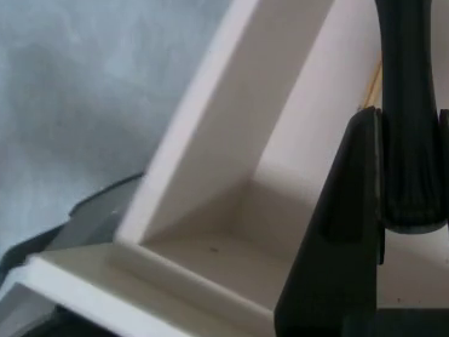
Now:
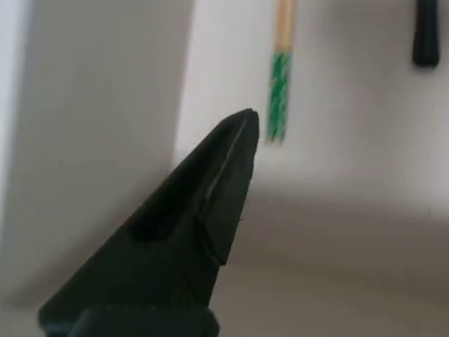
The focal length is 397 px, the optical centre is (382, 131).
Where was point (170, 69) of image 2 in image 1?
[276, 101]
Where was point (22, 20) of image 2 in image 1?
[220, 52]
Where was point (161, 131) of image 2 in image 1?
[255, 146]
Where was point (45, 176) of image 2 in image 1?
[189, 161]
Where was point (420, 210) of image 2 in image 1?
[442, 263]
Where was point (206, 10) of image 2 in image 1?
[314, 63]
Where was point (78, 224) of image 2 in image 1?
[189, 203]
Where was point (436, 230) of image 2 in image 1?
out of view
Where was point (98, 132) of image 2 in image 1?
[225, 137]
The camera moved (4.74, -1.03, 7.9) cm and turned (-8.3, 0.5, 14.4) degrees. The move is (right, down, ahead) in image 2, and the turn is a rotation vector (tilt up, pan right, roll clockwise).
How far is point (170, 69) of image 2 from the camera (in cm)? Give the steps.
Match in image 1: (276, 101)
Lens distortion: small
Corrected for the turn = (276, 101) rotated by (8.3, -0.5, -14.4) degrees = (259, 71)
Disparity in x = 259 - 170 = 89 px
Pixels from centre = 259 - 382 = -123 px
Depth = (focal length * move right - pixels from centre * move ahead) / disparity = (397 * 4.74 - (-123) * 7.9) / 89 = (1881.78 - (-971.7)) / 89 = 2853.48 / 89 = 32.1 cm
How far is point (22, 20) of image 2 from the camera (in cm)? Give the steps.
Match in image 1: (220, 52)
Lens distortion: small
Corrected for the turn = (220, 52) rotated by (8.3, -0.5, -14.4) degrees = (188, 36)
Disparity in x = 188 - 22 = 166 px
Pixels from centre = 188 - 382 = -194 px
Depth = (focal length * move right - pixels from centre * move ahead) / disparity = (397 * 4.74 - (-194) * 7.9) / 166 = (1881.78 - (-1532.6)) / 166 = 3414.38 / 166 = 20.6 cm
